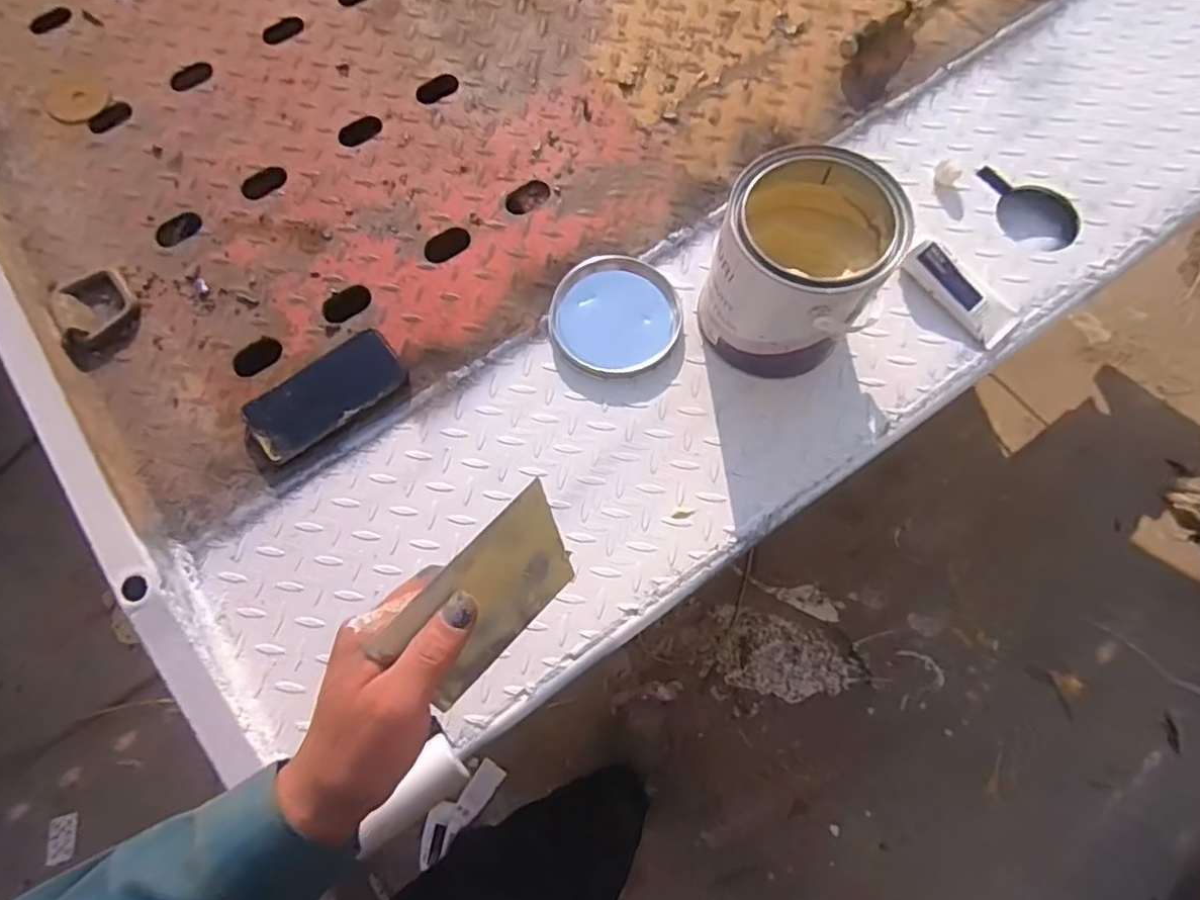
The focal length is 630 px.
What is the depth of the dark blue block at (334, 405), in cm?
64.1
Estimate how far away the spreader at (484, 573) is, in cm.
37.0
